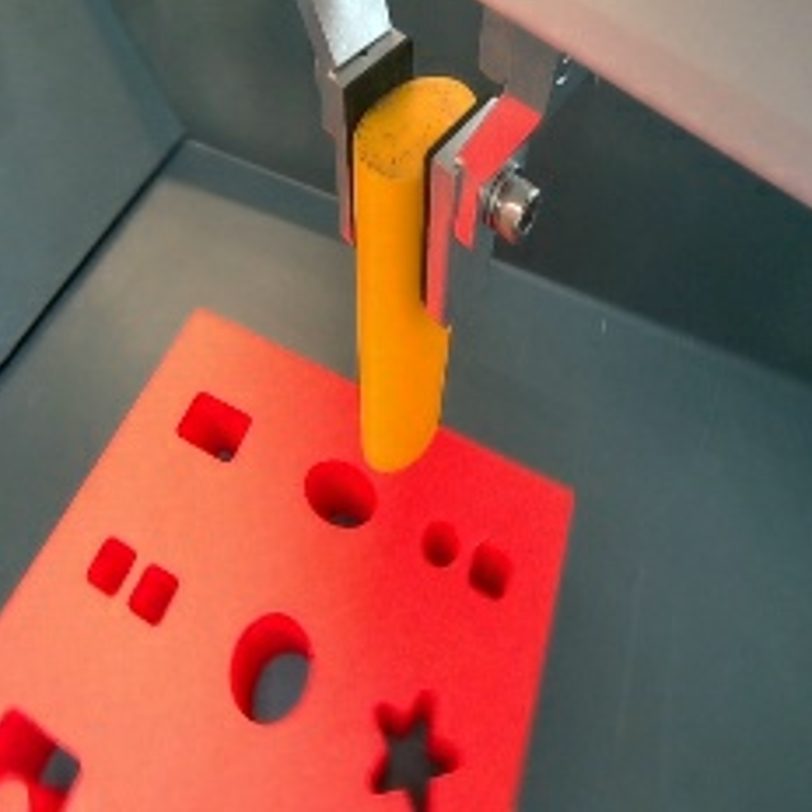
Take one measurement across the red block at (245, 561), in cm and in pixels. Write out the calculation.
Real size: about 25.0 cm
Opposite edges: (36, 561), (561, 561)
Size in pixels = 561 - 36 = 525 px
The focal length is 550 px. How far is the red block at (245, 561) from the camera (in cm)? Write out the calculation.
Depth = focal length * real size / size in pixels = 550 * 25.0 / 525 = 26.2 cm
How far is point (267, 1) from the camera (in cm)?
39.3
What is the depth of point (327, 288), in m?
0.404
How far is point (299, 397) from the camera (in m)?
0.302
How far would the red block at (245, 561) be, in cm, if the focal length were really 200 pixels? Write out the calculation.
Depth = focal length * real size / size in pixels = 200 * 25.0 / 525 = 9.5 cm
